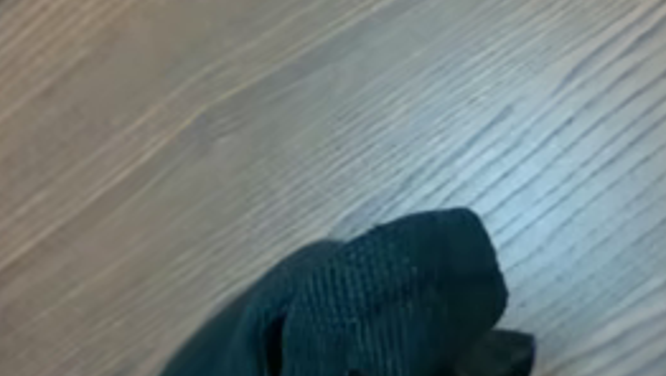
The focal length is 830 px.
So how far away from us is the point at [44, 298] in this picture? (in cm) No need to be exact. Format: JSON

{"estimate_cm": 51}

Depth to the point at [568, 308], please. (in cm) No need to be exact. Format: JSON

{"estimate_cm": 42}

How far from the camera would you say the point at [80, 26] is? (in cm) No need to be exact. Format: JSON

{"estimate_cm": 54}

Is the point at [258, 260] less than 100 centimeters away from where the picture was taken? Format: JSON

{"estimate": true}

